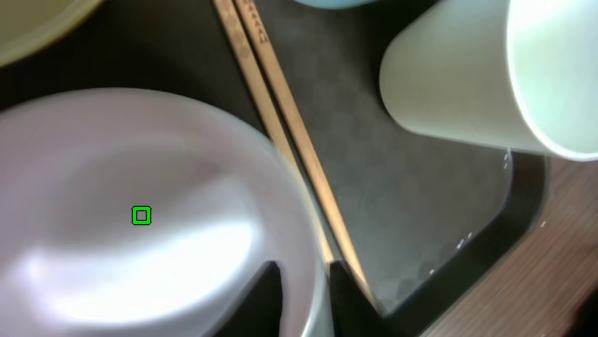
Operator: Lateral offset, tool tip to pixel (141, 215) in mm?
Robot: 68 left
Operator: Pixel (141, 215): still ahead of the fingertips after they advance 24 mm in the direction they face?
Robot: yes
